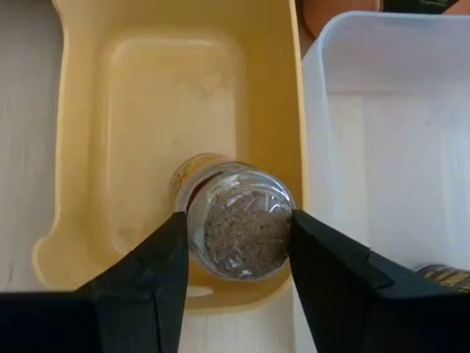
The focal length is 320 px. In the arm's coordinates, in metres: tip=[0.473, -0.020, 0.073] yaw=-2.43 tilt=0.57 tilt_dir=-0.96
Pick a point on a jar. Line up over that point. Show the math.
Jar: at (236, 201)
Spot straight below the gripper: (234, 231)
Error right in the image ~ -0.001 m
Error up in the image ~ 0.008 m
Image right, in the arm's axes = (cos(yaw), sin(yaw)) = (cos(-2.43), sin(-2.43)) = (-0.757, -0.653)
Image up, in the arm's axes = (-sin(yaw), cos(yaw)) = (0.653, -0.757)
Move = error right * image right + error up * image up = -0.001 * (-0.757, -0.653) + 0.008 * (0.653, -0.757) = (0.006, -0.005) m
New position = tip + move = (0.473, -0.020) + (0.006, -0.005) = (0.479, -0.025) m
Length of the move = sqrt(0.006**2 + (-0.005)**2) = 0.008 m
Lined up before the move (within 0.02 m)? 0.008 < 0.02, so yes
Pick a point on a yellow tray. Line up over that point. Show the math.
Yellow tray: at (181, 78)
Spot straight below the gripper: (234, 231)
Error right in the image ~ -0.020 m
Error up in the image ~ 0.092 m
Image right, in the arm's axes = (cos(yaw), sin(yaw)) = (cos(-2.43), sin(-2.43)) = (-0.757, -0.653)
Image up, in the arm's axes = (-sin(yaw), cos(yaw)) = (0.653, -0.757)
Move = error right * image right + error up * image up = -0.020 * (-0.757, -0.653) + 0.092 * (0.653, -0.757) = (0.075, -0.057) m
New position = tip + move = (0.473, -0.020) + (0.075, -0.057) = (0.548, -0.077) m
Length of the move = sqrt(0.075**2 + (-0.057)**2) = 0.094 m
Lined up before the move (within 0.02 m)? 0.094 >= 0.02, so no
